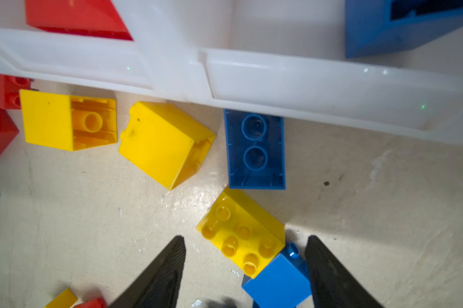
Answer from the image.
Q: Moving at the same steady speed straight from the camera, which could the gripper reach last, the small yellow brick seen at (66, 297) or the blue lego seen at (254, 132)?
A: the small yellow brick
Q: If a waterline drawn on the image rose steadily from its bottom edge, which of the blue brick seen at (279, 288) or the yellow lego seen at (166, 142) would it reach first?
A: the blue brick
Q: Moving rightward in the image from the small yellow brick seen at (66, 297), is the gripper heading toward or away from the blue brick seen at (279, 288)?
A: toward
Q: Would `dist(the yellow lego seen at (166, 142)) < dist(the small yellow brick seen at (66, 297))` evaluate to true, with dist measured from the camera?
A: yes
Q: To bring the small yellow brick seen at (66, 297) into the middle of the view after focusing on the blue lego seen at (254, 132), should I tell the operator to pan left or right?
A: left
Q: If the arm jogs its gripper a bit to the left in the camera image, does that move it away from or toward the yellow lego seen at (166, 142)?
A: toward
